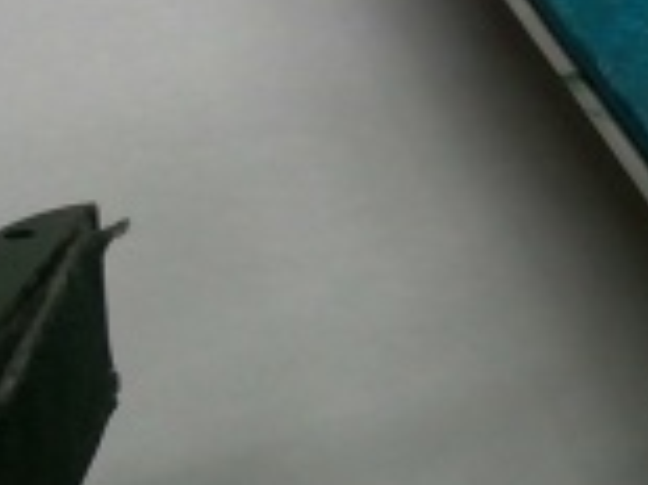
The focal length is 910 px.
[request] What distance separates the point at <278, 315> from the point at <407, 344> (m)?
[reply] 0.021
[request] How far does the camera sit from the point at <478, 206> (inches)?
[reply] 6.2
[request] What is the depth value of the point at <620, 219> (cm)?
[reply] 15.8
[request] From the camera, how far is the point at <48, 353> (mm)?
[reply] 81
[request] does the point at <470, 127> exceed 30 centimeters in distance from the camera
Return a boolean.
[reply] False
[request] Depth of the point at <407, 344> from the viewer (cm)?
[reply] 14.3
